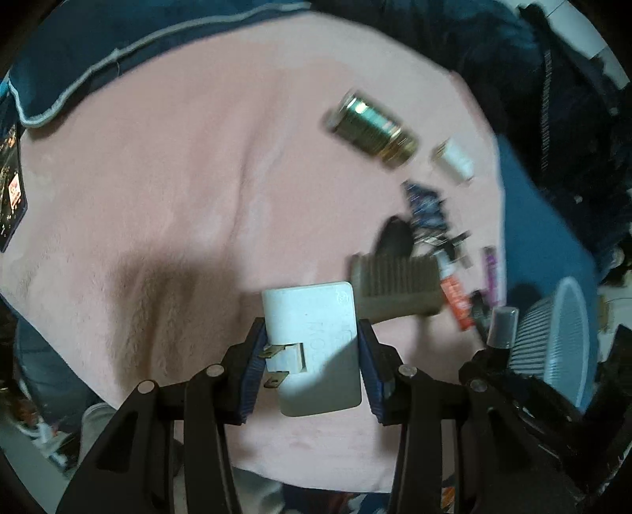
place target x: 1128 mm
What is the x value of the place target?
The place target's x value is 1128 mm.

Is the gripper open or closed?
The gripper is partly open, with its fingers on either side of a white adapter.

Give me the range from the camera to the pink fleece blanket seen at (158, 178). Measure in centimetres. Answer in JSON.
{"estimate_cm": 14.1}

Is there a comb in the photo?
Yes, there is.

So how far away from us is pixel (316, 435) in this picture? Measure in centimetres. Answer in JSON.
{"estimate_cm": 14.2}

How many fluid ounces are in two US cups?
16 fluid ounces

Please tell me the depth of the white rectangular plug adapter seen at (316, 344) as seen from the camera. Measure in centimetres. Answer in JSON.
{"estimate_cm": 10.2}

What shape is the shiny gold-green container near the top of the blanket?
Cylindrical

